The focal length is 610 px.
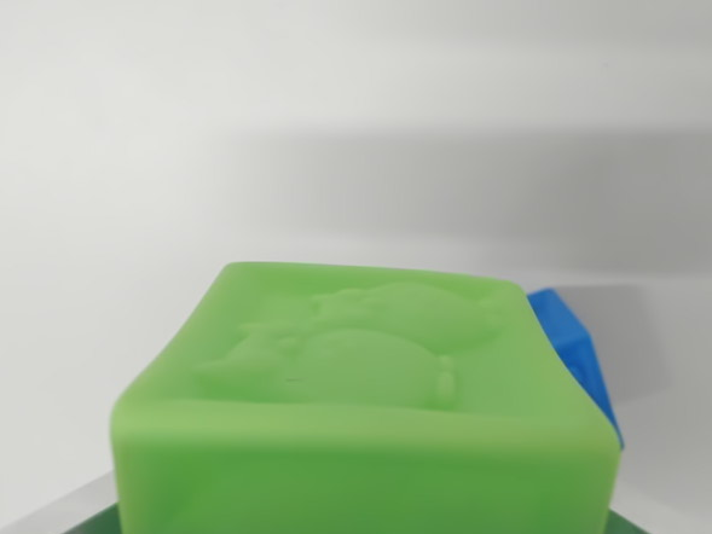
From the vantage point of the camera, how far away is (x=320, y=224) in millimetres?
266

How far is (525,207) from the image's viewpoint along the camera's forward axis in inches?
10.21

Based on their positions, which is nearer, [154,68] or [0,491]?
[154,68]

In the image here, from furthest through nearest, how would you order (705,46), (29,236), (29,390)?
(29,390) → (29,236) → (705,46)

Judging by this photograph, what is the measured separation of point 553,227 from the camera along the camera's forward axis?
26.1 cm

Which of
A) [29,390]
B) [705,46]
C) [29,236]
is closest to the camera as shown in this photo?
[705,46]

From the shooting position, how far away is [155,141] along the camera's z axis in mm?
259

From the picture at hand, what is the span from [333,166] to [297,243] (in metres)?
0.037

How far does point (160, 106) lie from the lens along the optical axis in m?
0.256

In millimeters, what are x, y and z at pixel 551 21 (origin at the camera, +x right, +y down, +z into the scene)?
(77, -96, 240)

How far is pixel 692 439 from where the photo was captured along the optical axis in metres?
0.286

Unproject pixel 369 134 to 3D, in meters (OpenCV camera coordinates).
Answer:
(0.006, -0.055, 0.255)

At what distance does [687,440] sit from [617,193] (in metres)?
0.126

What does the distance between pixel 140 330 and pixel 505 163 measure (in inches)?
7.03

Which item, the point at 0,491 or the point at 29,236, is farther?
the point at 0,491

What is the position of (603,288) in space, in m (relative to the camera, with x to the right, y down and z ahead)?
(0.109, 0.009, 0.267)

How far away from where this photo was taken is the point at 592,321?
0.892 ft

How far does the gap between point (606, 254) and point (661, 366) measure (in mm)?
61

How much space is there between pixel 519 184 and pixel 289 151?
0.320 ft

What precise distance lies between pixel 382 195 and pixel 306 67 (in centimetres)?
6.0

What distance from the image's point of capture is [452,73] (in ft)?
0.809

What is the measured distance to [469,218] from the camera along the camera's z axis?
0.262 metres
